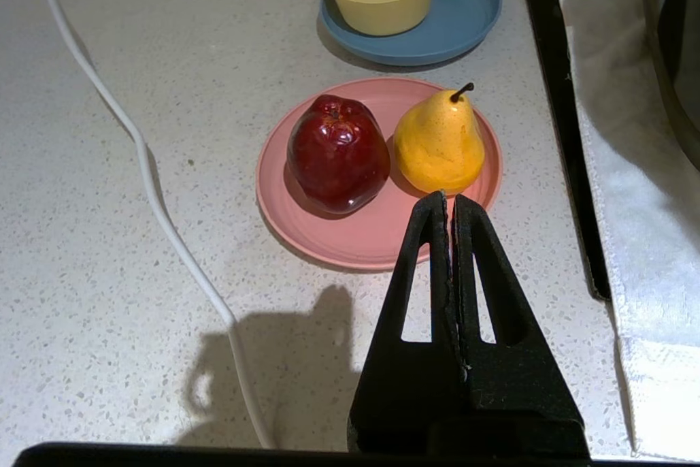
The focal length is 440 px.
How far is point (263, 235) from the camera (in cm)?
33.5
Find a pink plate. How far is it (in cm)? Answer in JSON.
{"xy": [344, 241], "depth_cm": 32.4}
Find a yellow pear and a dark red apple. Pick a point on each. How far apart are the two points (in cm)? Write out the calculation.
Yellow pear: at (439, 144), depth ~ 30.2 cm
Dark red apple: at (337, 153), depth ~ 28.2 cm
Gap across the image ~ 6.7 cm
Depth gap = 30.2 - 28.2 = 2.0 cm
Distance = sqrt(gap across the image**2 + depth gap**2) = sqrt(6.7**2 + 2.0**2) = 7.0 cm
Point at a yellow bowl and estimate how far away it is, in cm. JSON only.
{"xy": [379, 1], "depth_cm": 43.0}
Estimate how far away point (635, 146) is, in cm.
37.2
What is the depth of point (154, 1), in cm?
50.5
